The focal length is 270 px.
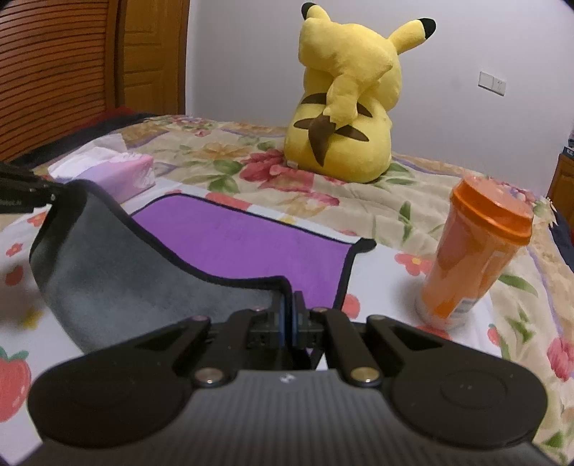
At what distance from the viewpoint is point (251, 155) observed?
0.63 metres

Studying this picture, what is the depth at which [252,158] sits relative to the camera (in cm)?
61.2

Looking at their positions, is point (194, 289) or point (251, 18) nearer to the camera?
point (194, 289)

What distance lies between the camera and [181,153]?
2.011ft

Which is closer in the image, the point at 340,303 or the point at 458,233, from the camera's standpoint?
the point at 458,233

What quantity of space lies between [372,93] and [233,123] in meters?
0.54

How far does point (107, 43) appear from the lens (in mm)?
558

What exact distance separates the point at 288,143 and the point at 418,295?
16.21 inches

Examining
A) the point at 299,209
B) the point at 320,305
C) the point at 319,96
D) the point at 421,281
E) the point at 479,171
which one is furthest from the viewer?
the point at 479,171

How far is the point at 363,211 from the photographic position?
0.44 metres

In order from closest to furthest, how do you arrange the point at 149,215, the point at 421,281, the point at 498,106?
the point at 421,281 < the point at 149,215 < the point at 498,106

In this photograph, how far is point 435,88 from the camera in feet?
3.62

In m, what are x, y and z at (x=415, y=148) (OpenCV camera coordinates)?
(0.712, -0.491, 1.324)

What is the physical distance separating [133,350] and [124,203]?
1.192 feet

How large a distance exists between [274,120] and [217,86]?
496 mm

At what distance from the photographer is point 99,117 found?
665 millimetres

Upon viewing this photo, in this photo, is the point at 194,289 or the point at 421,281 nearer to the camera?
the point at 194,289

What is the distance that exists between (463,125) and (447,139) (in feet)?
0.45

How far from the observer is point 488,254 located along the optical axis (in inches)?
6.18

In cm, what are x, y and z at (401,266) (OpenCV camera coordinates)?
(13.3, 3.7, 29.3)

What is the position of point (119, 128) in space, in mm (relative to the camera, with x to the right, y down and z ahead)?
(-544, -342, 674)

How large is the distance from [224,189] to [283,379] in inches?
17.26

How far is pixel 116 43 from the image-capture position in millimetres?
585
